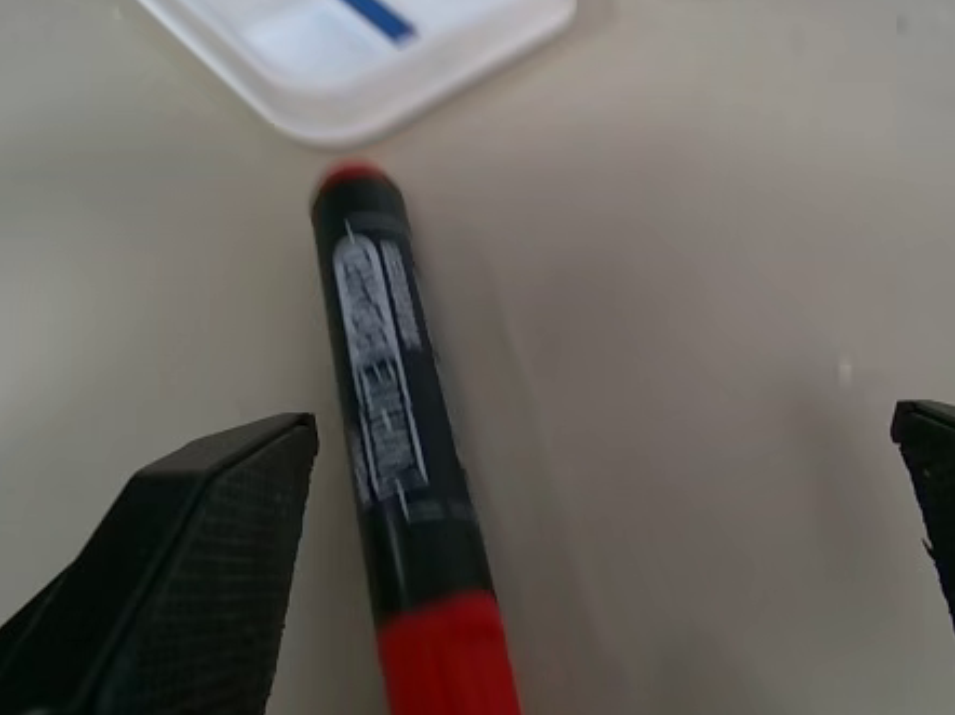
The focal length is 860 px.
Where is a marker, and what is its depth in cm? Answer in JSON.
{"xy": [444, 646], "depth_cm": 11.3}
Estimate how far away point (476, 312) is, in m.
0.165
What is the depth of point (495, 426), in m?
0.152
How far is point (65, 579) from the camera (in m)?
0.063
